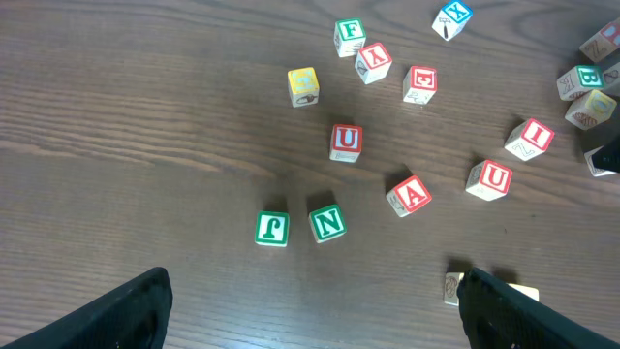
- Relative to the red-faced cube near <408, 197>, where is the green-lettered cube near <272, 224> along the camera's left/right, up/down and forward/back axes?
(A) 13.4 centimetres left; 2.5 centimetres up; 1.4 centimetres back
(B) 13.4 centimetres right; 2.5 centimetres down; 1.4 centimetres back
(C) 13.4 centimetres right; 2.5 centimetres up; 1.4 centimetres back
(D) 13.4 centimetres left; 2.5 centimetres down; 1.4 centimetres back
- D
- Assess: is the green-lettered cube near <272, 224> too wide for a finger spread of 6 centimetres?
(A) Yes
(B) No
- B
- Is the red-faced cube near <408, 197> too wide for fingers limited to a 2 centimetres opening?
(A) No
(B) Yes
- B
